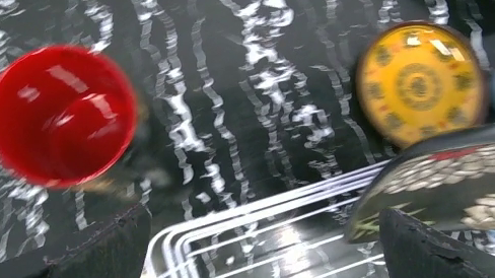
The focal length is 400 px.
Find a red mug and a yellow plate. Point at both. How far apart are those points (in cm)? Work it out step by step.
Red mug: pixel (59, 122), depth ≈ 37.3 cm
Yellow plate: pixel (422, 84), depth ≈ 44.5 cm
Difference in the image plane ≈ 37.5 cm
Depth difference = 44.5 - 37.3 = 7.2 cm
Straight-line distance = √(difference in the image plane² + depth difference²) = √(37.5² + 7.2²) = 38.2 cm
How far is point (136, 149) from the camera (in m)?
0.396
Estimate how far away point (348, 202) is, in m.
0.420
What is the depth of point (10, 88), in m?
0.288
